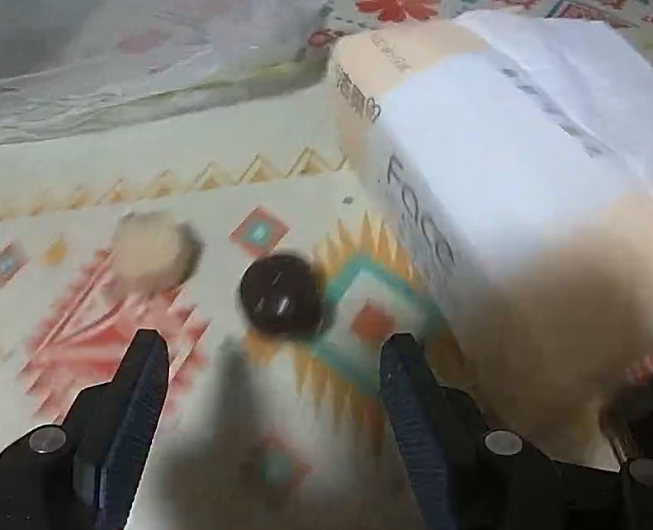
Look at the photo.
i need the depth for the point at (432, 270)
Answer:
5.9 in
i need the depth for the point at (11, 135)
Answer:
9.1 in
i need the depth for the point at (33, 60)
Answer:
8.5 in
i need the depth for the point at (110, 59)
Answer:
8.5 in
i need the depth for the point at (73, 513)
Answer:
2.5 in
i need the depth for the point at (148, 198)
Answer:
8.0 in
